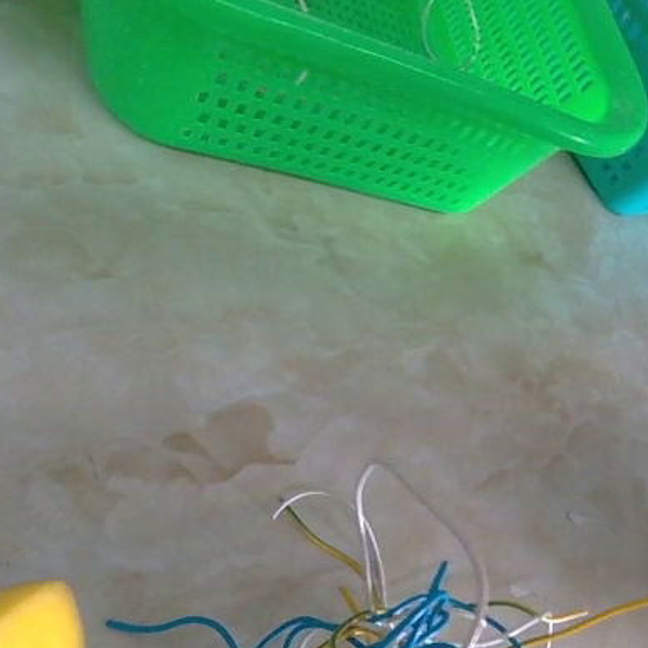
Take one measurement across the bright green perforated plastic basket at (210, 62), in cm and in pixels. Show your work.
True size ≈ 23.9 cm
Edges: (99, 91), (643, 91)
Size in pixels = 643 - 99 = 544 px
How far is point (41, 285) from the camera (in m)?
0.223
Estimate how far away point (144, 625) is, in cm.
19.1
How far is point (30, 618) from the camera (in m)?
0.083
